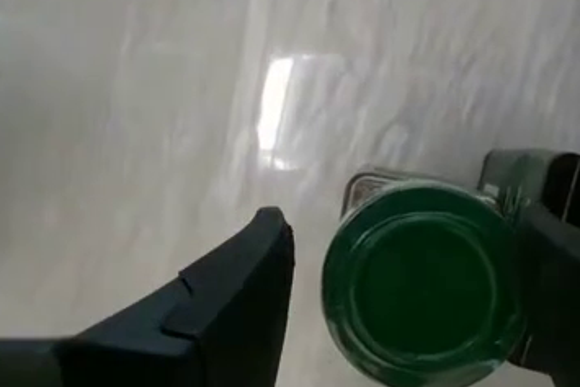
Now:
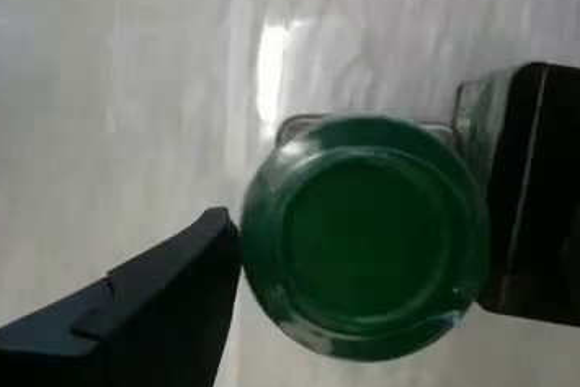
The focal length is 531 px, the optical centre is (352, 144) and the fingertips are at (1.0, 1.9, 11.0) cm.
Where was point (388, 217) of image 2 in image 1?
[449, 275]
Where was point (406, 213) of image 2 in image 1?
[463, 272]
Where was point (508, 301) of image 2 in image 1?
[528, 356]
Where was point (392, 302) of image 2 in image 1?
[446, 346]
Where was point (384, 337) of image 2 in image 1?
[436, 374]
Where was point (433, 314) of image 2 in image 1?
[478, 360]
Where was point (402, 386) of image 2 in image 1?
out of view
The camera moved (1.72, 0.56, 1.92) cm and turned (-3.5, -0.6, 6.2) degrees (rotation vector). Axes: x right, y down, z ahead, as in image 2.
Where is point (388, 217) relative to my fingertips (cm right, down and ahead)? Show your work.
Same point in image 1: (449, 275)
Lens distortion: small
With the camera's turn undone = (449, 275) rotated by (3.5, 0.6, -6.2) degrees = (465, 230)
Parallax in x = 465 - 388 = 77 px
Pixels from centre = 465 - 352 = 113 px
Depth = (focal length · move right - pixels from centre · move ahead) / parallax = (531 · 1.72 - 113 · 1.92) / 77 = (913.32 - 216.96) / 77 = 696.36 / 77 = 9.0 cm
Right of the camera = (x - centre x) · depth / focal length = (388 - 352) · 9.0 / 531 = 0.6 cm
Down from the camera = (y - centre y) · depth / focal length = (217 - 144) · 9.0 / 531 = 1.2 cm
Offset = (right, down, depth) - fingertips = (0.6, 1.2, 9.0) - (1.0, 1.9, 11.0) = (-0.4, -0.7, -2.0) cm
Between the fingers? maybe
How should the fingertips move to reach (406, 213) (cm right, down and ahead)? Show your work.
Same point in image 1: (463, 272)
Lens distortion: small
With the camera's turn undone = (463, 272) rotated by (3.5, 0.6, -6.2) degrees = (479, 226)
Parallax in x = 479 - 406 = 73 px
Pixels from centre = 479 - 352 = 127 px
Depth = (focal length · move right - pixels from centre · move ahead) / parallax = (531 · 1.72 - 127 · 1.92) / 73 = (913.32 - 243.84) / 73 = 669.48 / 73 = 9.2 cm
Right of the camera = (x - centre x) · depth / focal length = (406 - 352) · 9.2 / 531 = 0.9 cm
Down from the camera = (y - centre y) · depth / focal length = (213 - 144) · 9.2 / 531 = 1.2 cm
Offset = (right, down, depth) - fingertips = (0.9, 1.2, 9.2) - (1.0, 1.9, 11.0) = (-0.1, -0.7, -1.8) cm
Between the fingers? maybe
